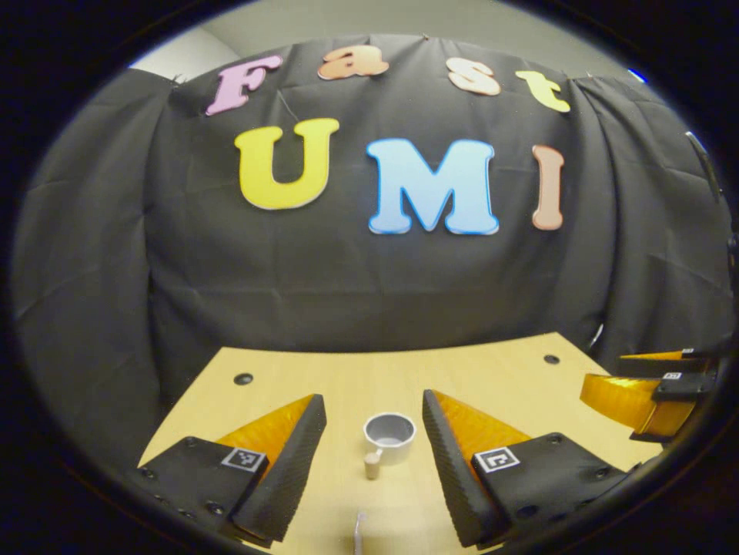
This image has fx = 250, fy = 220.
The camera depth at the point at (x=203, y=204) is 63.0 centimetres.
The z-distance from the camera to the point at (x=397, y=329) is 73.0 centimetres.
The z-distance from the camera to the point at (x=256, y=445) is 7.0 centimetres.
From the viewpoint of this photo, the point at (x=356, y=284) is 69.9 centimetres away.
The photo places the point at (x=315, y=311) at a depth of 72.1 centimetres.
Relative to the camera, the point at (x=205, y=334) sits at a depth of 74.4 centimetres.
The range from the camera to the point at (x=564, y=303) is 71.3 centimetres.
